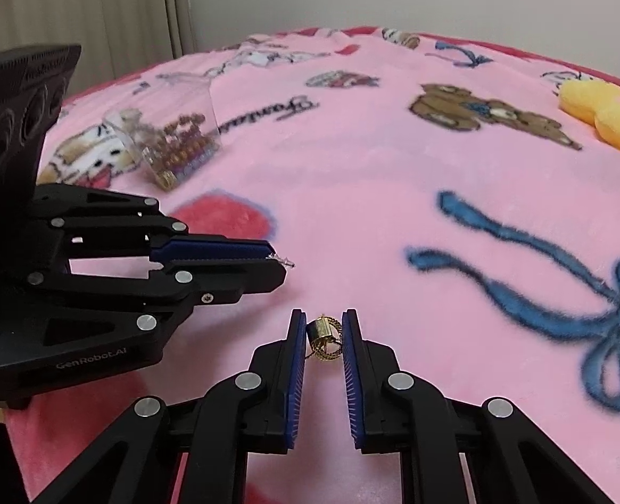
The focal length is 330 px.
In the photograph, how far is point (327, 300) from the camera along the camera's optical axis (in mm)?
165

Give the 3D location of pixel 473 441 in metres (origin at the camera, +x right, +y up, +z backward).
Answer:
(0.039, -0.047, -0.063)

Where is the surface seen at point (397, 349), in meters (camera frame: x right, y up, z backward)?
(0.039, -0.044, -0.140)

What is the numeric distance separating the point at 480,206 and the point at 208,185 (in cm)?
21.1

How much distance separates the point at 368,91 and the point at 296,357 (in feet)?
1.273

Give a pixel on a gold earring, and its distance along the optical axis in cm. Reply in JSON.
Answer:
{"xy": [325, 336], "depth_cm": 12.7}

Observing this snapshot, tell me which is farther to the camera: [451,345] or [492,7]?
[492,7]

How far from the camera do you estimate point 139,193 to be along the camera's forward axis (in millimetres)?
267

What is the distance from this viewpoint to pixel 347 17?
3.938 feet

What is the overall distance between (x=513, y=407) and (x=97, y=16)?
7.350ft

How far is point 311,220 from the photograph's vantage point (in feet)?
0.704

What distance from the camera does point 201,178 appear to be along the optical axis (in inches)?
10.52

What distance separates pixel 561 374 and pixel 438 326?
69mm

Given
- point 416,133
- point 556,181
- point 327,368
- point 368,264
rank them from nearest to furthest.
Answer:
point 327,368 → point 368,264 → point 556,181 → point 416,133

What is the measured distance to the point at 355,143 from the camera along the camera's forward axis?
28.3 cm

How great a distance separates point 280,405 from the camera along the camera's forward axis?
76mm

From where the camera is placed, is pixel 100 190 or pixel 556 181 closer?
pixel 100 190

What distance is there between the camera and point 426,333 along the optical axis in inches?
5.67
